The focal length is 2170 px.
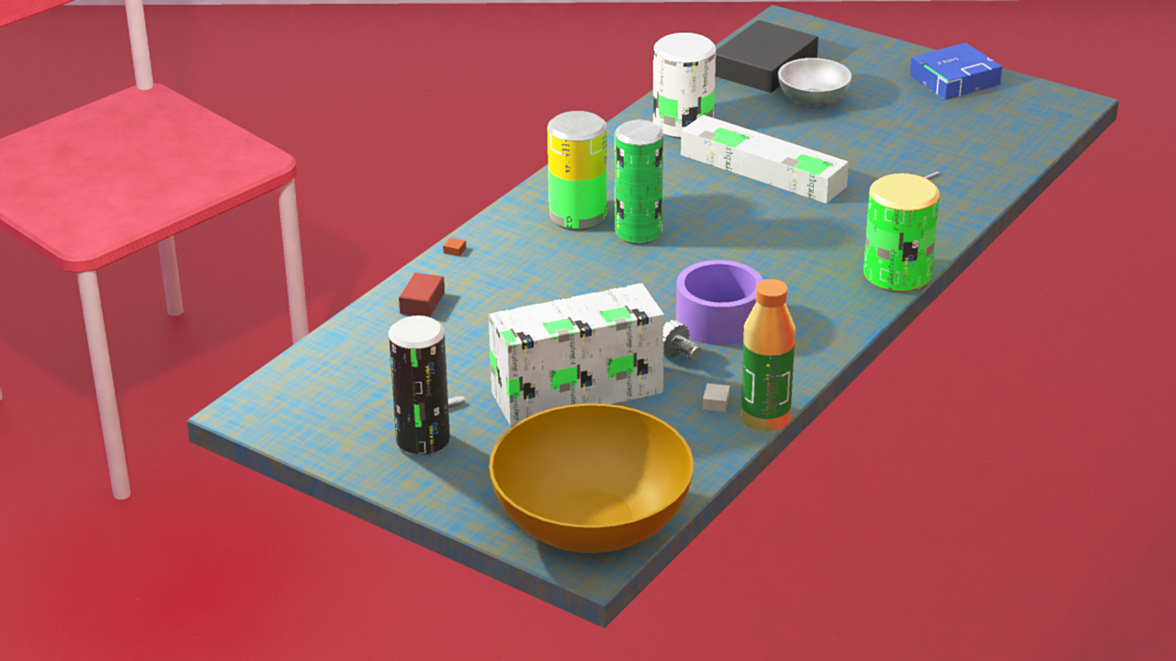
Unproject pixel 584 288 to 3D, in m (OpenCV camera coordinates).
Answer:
(-0.004, -0.046, 2.361)

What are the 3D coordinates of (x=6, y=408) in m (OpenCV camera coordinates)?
(-0.992, 0.134, 3.699)

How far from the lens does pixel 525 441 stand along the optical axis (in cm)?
205.2

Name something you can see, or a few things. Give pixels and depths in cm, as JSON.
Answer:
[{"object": "box", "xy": [577, 352], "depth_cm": 213.1}]

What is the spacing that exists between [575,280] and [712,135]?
313mm

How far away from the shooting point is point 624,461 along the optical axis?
6.786ft

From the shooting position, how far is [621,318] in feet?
7.01

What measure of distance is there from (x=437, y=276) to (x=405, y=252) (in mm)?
1783

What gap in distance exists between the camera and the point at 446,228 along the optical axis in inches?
164.81

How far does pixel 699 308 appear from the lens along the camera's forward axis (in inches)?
88.58

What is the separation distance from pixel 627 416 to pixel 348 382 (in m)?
0.32

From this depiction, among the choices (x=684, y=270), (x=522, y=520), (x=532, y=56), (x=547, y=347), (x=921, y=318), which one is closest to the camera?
(x=522, y=520)

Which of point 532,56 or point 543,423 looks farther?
point 532,56

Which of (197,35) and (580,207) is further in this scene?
(197,35)

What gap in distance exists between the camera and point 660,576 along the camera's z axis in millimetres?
3322

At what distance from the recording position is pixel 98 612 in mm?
3261

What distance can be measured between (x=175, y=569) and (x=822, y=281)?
1.39 meters

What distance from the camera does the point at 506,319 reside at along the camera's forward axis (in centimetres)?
213.6
